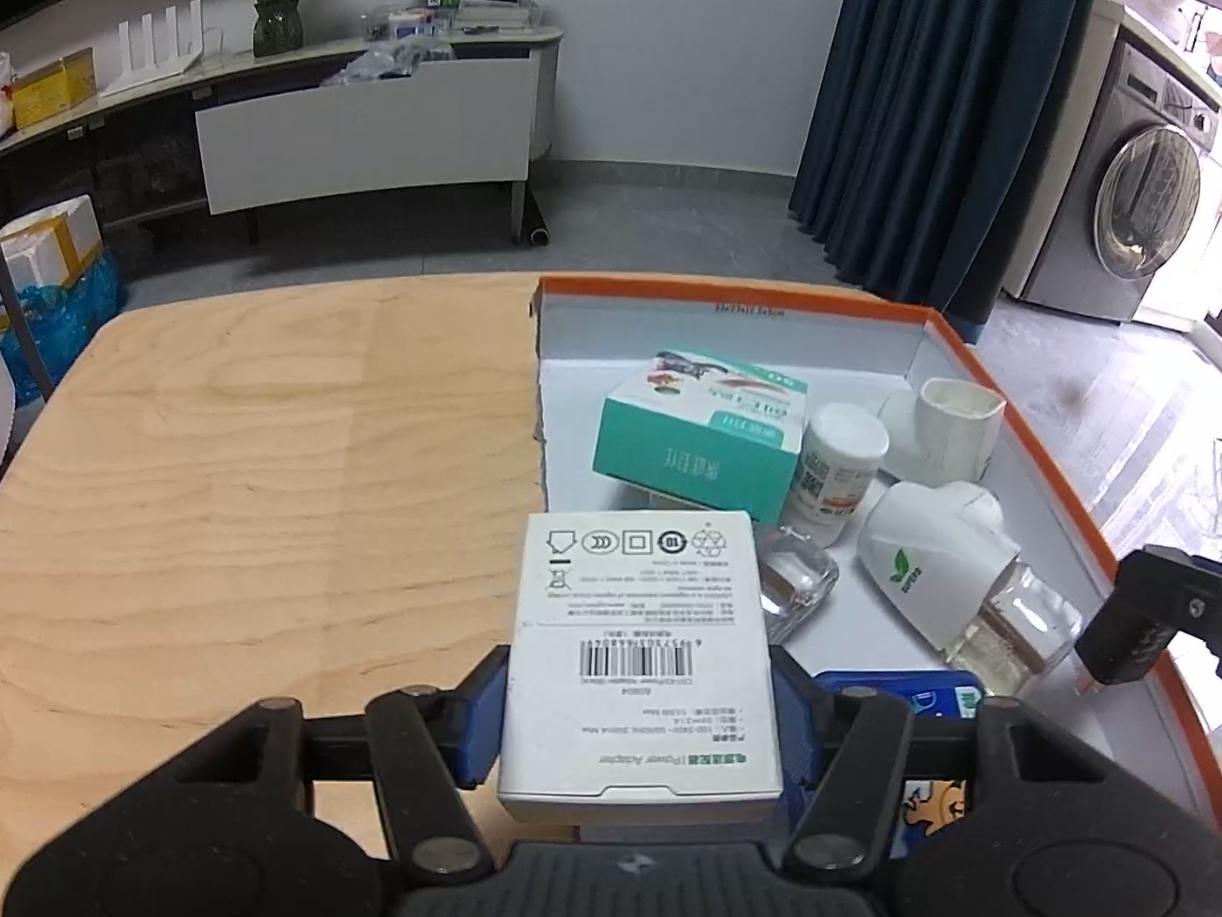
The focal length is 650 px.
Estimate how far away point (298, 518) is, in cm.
24.6
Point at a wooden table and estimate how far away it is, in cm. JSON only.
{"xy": [252, 459], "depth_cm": 26.5}
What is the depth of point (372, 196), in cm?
137.6
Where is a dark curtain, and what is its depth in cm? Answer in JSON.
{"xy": [931, 93], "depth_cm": 97.3}
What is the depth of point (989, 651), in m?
0.214
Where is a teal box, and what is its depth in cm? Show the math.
Location: (705, 441)
Edges: (603, 404), (798, 453)
Span in the image = √((798 - 603)² + (453 - 404)²) = 201 px
Actual span ≈ 6.9 cm
Depth = focal length × actual span / span in the image = 650 × 6.9 / 201 = 22.3 cm
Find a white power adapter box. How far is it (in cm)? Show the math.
Location: (640, 659)
Edges: (508, 668), (769, 668)
Span in the image = 769 - 508 = 261 px
Actual span ≈ 5.5 cm
Depth = focal length × actual span / span in the image = 650 × 5.5 / 261 = 13.7 cm
